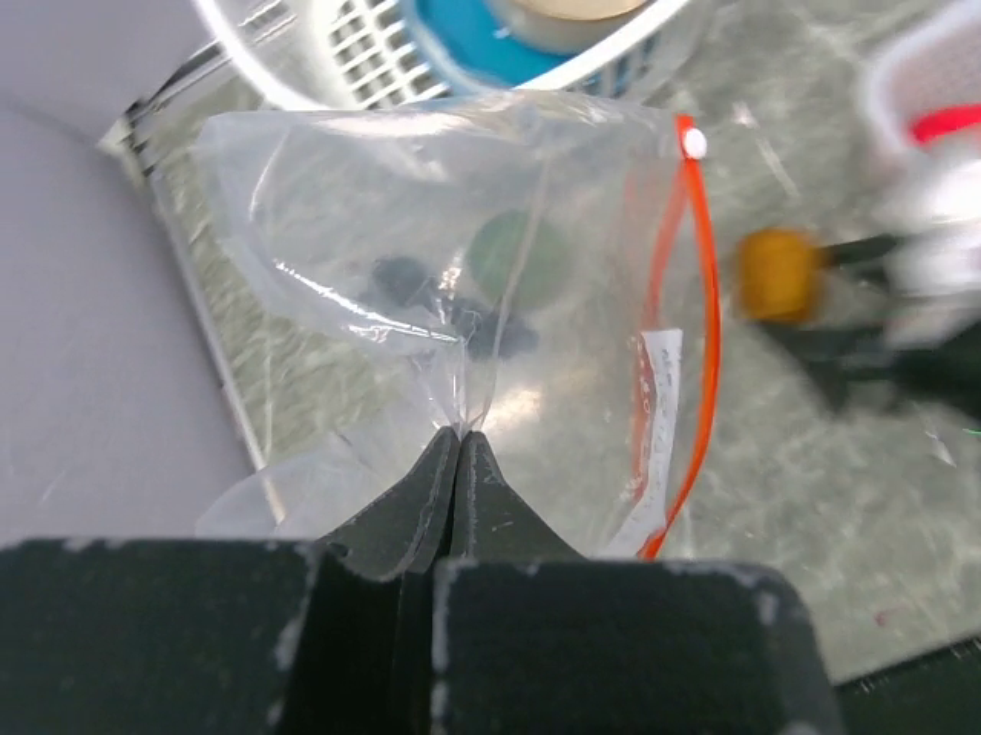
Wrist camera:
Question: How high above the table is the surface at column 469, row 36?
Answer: Measured up from the table, the surface at column 469, row 36 is at 9.1 centimeters.

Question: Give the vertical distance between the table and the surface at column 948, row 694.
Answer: The surface at column 948, row 694 is 0.0 centimeters above the table.

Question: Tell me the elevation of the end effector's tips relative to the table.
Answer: The tool tip's height over the table is 35.0 centimeters.

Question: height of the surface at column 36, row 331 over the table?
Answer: Measured up from the table, the surface at column 36, row 331 is at 14.6 centimeters.

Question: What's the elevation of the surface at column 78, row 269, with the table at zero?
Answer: Relative to the table, the height of the surface at column 78, row 269 is 8.7 centimeters.

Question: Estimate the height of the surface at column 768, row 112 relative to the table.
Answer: Relative to the table, the height of the surface at column 768, row 112 is 0.0 centimeters.

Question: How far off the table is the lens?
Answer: The camera is 49.5 centimeters above the table.

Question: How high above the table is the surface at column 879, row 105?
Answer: Relative to the table, the height of the surface at column 879, row 105 is 10.4 centimeters.

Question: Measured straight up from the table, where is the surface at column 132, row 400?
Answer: Relative to the table, the height of the surface at column 132, row 400 is 8.0 centimeters.

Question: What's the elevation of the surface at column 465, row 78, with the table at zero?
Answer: Measured up from the table, the surface at column 465, row 78 is at 9.3 centimeters.

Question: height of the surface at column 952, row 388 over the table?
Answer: Relative to the table, the height of the surface at column 952, row 388 is 18.9 centimeters.

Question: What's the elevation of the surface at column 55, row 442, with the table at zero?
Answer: Measured up from the table, the surface at column 55, row 442 is at 16.0 centimeters.

